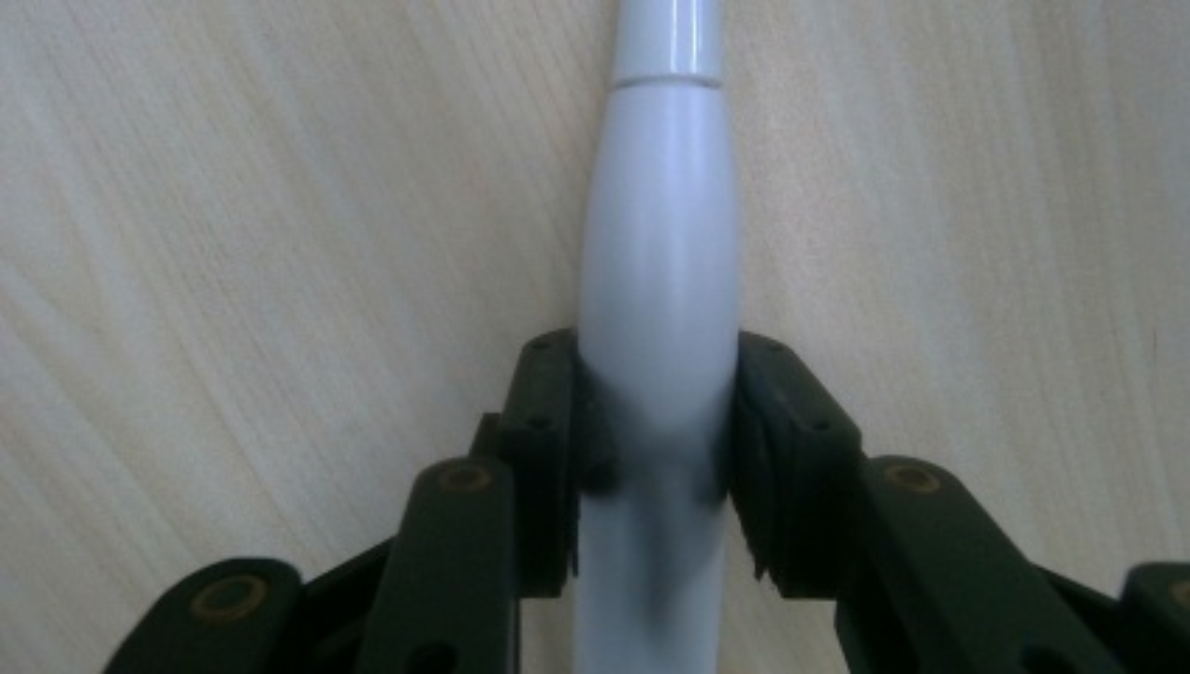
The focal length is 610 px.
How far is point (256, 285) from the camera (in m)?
0.108
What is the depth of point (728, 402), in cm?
8.8
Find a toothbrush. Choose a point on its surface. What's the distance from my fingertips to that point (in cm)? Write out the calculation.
Where the fingertips would meet: at (642, 372), depth ≈ 11.2 cm
Toothbrush: at (658, 304), depth ≈ 8.2 cm
Forward = object depth − fingertip depth = 8.2 − 11.2 = -3.0 cm
Right of the fingertips ≈ 0.0 cm
Down from the fingertips ≈ -1.1 cm
Distance = √(forward² + right² + down²) = √((-3.0)² + 0.0² + (-1.1)²) = 3.2 cm
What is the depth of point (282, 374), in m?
0.113
